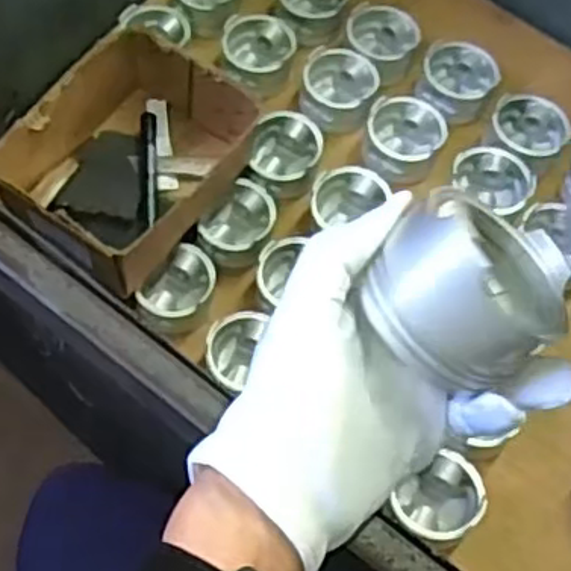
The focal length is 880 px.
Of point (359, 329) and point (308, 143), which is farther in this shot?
point (308, 143)

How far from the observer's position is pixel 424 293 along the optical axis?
362 mm

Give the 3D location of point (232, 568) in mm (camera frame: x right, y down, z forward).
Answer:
(-19, 102, 316)

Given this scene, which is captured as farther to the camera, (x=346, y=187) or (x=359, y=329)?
(x=346, y=187)

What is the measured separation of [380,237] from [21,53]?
2.219ft

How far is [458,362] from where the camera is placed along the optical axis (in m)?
0.36

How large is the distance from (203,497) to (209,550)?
20mm

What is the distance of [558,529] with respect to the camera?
2.564 feet

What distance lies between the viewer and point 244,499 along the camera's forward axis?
0.33 meters

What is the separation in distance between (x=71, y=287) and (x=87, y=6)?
0.62 metres

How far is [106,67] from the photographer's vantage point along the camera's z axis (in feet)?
2.78

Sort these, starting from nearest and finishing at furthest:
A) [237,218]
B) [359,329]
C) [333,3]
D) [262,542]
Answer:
[262,542]
[359,329]
[237,218]
[333,3]

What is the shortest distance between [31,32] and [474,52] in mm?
472

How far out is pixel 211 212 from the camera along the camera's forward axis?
87.9 centimetres

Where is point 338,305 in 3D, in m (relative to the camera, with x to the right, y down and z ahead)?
(0.021, 0.008, 0.363)

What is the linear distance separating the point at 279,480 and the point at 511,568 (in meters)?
0.50

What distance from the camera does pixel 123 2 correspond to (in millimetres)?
984

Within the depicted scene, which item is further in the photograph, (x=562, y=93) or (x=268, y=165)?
(x=562, y=93)

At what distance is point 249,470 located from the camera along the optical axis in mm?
334

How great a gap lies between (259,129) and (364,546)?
60.6cm

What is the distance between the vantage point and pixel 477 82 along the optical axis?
95.5 cm

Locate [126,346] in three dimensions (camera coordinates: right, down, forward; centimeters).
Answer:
(-7.4, 2.8, 40.8)

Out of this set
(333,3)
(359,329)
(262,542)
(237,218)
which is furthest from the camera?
(333,3)
